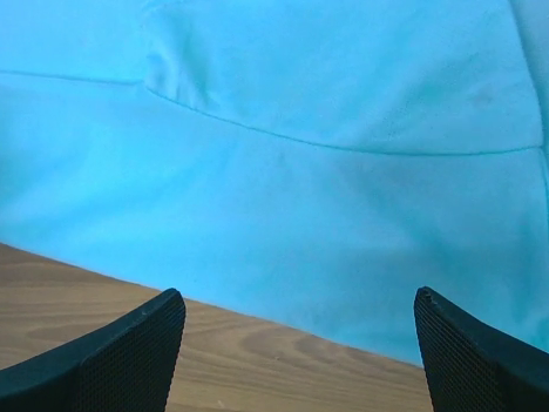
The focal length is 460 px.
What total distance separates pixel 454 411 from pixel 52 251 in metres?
0.295

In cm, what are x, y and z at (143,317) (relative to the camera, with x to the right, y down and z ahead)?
(-3.3, 2.9, 11.9)

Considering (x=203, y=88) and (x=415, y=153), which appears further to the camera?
(x=203, y=88)

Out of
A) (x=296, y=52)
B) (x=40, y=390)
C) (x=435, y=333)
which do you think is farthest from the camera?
(x=296, y=52)

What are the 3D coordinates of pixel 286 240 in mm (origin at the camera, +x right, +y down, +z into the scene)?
(7, 18, 238)

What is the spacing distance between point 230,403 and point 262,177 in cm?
13.8

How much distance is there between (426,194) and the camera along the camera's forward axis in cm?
20.1

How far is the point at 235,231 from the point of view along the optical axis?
25.2 cm

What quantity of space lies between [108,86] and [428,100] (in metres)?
0.183

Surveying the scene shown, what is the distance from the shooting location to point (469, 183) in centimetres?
19.2

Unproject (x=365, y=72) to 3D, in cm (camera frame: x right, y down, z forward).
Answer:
(4.1, -6.0, 20.7)

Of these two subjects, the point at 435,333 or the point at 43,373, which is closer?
the point at 43,373

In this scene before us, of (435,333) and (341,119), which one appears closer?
(435,333)

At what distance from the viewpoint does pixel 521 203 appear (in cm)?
18.3

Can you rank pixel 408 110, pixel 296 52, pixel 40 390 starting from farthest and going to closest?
pixel 296 52
pixel 408 110
pixel 40 390

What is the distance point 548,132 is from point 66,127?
26.8 cm

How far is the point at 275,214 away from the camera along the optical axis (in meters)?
0.239

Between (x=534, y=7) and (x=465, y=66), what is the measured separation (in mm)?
32

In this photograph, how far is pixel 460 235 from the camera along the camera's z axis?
0.644 feet

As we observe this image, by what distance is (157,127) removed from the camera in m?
0.266

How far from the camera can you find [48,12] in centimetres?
29.2

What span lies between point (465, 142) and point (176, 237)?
16.5 cm

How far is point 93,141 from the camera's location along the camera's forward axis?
0.291 m
